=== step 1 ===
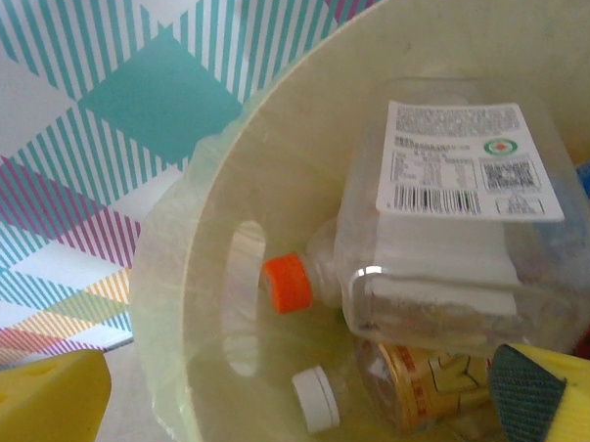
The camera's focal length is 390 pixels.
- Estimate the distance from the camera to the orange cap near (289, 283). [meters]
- Approximately 0.198 m.
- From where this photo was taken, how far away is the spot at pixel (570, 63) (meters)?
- Somewhere near 0.194 m.
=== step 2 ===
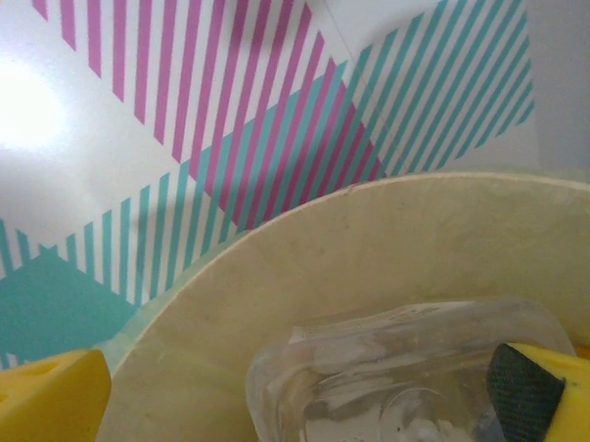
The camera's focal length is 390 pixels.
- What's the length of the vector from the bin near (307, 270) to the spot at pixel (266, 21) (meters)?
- Somewhere around 0.110 m.
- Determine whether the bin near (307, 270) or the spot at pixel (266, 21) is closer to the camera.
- I'd say the spot at pixel (266, 21).
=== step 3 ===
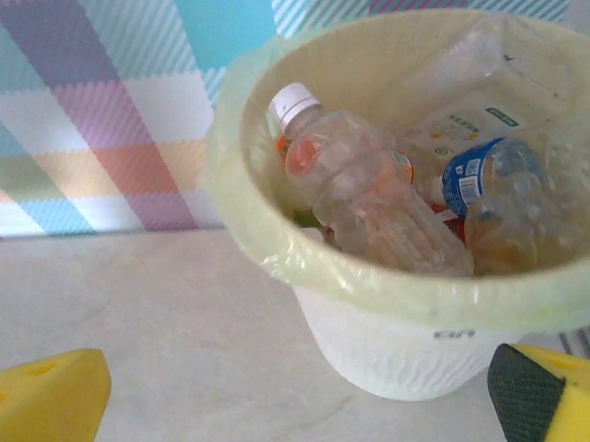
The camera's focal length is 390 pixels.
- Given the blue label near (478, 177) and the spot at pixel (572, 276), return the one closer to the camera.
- The closer one is the spot at pixel (572, 276).
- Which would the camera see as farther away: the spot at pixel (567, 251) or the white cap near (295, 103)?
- The white cap near (295, 103), I'd say.
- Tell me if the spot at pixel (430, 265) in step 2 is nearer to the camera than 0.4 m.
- yes
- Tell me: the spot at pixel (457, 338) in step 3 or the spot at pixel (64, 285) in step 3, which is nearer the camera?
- the spot at pixel (457, 338) in step 3
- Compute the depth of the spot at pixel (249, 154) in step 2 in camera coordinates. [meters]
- About 0.193 m from the camera.
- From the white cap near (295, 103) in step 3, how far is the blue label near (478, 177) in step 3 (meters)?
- 0.145 m or so.
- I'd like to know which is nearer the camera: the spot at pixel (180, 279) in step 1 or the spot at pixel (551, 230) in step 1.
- The nearer one is the spot at pixel (551, 230) in step 1.
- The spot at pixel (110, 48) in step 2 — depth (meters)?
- Approximately 0.150 m.
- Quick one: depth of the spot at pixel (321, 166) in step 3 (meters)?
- Estimated at 0.265 m.
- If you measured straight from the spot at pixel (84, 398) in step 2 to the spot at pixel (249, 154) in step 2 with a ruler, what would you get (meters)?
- roughly 0.133 m
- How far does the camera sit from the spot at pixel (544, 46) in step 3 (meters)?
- Around 0.284 m.
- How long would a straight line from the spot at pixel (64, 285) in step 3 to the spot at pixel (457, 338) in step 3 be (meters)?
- 0.555 m or so.
